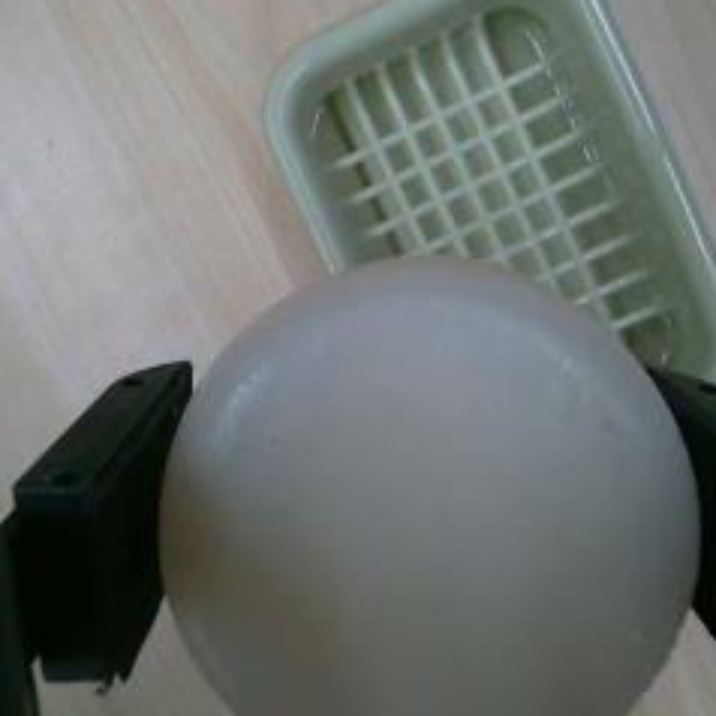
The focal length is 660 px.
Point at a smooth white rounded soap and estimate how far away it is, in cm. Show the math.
Position in the image: (431, 512)
Edges: (166, 487), (693, 487)
Span in pixels = 693 − 166 = 527 px
Real span ≈ 6.1 cm
Depth = focal length × real span / span in pixels = 660 × 6.1 / 527 = 7.6 cm
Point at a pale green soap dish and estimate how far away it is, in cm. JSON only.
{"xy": [467, 139], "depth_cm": 16.9}
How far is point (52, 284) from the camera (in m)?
0.194
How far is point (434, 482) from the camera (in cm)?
7.1
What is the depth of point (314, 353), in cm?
7.2
